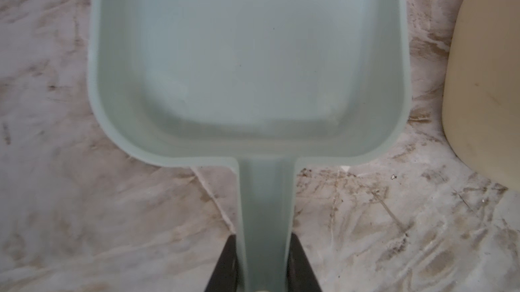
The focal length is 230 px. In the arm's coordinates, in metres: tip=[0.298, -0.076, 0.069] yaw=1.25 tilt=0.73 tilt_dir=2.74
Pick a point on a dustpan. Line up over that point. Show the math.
Dustpan: pixel (227, 83)
Spot straight below the gripper: (257, 252)
Error right in the image: about -0.015 m
Error up in the image: about 0.070 m
Image right, in the arm's axes = (cos(yaw), sin(yaw)) = (cos(1.25), sin(1.25)) = (0.315, 0.949)
Image up, in the arm's axes = (-sin(yaw), cos(yaw)) = (-0.949, 0.315)
Move = error right * image right + error up * image up = -0.015 * (0.315, 0.949) + 0.070 * (-0.949, 0.315) = (-0.071, 0.008) m
New position = tip + move = (0.298, -0.076) + (-0.071, 0.008) = (0.227, -0.068) m
Length of the move = sqrt((-0.071)^2 + 0.008^2) = 0.071 m
Lined up already (within 0.02 m)? 0.071 >= 0.02, so no
